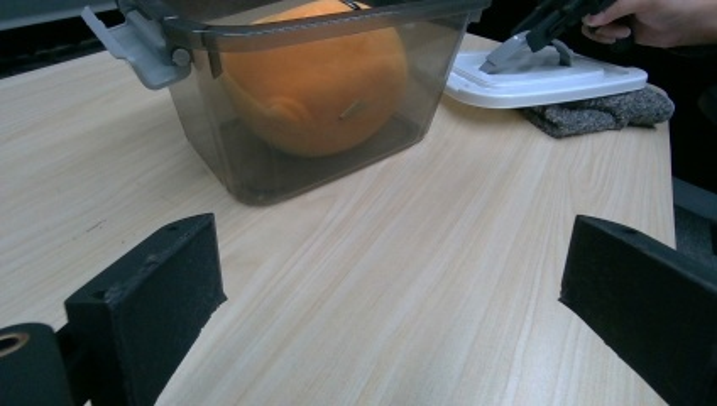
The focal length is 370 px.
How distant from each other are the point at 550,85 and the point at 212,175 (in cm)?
34.4

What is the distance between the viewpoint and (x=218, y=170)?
0.856 ft

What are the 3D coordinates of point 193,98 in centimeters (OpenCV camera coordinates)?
(-10.2, -6.4, 22.6)

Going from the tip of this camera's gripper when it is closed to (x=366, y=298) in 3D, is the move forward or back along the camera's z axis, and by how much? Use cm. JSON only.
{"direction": "forward", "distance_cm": 10.7}

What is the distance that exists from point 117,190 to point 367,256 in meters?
0.19

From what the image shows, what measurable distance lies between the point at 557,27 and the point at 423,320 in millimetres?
356

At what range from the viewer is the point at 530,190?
1.017 ft

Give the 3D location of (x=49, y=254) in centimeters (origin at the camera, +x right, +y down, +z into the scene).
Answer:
(-18.9, 3.2, 22.3)

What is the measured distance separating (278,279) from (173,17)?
15.0 centimetres

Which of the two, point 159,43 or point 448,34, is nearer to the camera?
point 159,43

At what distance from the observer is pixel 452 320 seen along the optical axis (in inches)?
8.45

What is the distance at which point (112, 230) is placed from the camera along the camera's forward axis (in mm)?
241

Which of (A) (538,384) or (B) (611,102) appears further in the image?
(B) (611,102)

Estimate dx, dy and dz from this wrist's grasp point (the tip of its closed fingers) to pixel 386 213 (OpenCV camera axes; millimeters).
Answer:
(11, 1, 161)

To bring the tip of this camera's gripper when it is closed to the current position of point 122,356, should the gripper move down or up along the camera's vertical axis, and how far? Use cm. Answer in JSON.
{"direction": "down", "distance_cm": 1.7}

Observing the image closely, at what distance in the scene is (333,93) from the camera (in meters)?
0.24

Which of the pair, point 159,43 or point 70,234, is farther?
point 70,234

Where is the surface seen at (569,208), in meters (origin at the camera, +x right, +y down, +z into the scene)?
(0.171, 0.005, 0.296)

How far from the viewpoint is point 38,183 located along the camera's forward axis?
0.873 ft

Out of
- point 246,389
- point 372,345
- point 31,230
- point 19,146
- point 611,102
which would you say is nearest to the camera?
point 246,389

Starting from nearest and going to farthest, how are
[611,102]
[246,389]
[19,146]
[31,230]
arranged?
[246,389]
[31,230]
[19,146]
[611,102]

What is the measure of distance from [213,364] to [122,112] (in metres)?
0.27

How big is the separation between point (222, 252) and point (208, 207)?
1.77 inches

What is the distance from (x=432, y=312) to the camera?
0.22 meters

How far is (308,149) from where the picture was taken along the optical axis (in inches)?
10.13

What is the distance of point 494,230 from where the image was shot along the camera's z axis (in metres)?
0.27

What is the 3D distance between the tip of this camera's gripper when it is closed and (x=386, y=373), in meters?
0.11
